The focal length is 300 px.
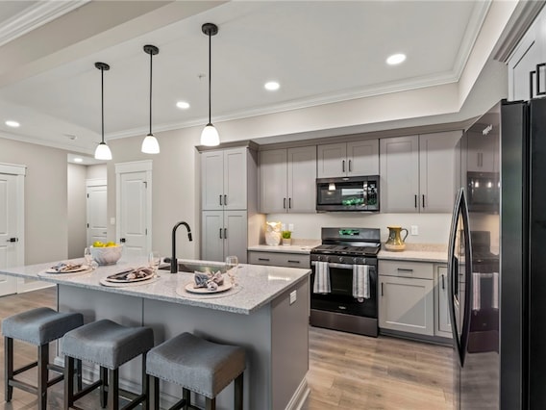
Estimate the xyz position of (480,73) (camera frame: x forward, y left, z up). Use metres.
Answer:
(2.21, -1.48, 0.94)

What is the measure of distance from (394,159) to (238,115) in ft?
6.91

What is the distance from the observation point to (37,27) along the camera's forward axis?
2139mm

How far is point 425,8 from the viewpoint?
207cm

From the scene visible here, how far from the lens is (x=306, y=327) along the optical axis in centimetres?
237

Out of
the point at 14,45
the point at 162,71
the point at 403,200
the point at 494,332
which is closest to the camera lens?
the point at 494,332

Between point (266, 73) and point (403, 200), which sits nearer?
point (266, 73)

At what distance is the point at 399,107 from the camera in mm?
3308

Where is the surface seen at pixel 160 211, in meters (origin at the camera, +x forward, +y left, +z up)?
(4.77, 1.84, -0.10)

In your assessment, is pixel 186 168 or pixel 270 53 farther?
pixel 186 168

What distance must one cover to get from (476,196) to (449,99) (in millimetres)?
2325

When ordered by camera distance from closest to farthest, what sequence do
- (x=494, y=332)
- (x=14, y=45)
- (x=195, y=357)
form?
(x=494, y=332)
(x=195, y=357)
(x=14, y=45)

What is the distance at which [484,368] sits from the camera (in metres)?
1.14

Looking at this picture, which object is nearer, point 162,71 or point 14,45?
point 14,45

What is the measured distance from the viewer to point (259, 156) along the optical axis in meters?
4.48

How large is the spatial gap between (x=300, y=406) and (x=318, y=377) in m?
0.48

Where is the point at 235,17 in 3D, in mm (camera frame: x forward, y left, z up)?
(2115, 273, 1330)

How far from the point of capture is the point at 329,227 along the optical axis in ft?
14.1

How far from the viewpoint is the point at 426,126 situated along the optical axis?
139 inches

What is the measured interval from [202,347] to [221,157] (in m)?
3.06

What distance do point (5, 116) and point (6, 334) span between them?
3659mm

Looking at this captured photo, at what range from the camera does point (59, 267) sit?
2.35m

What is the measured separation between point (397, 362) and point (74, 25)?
3816 mm
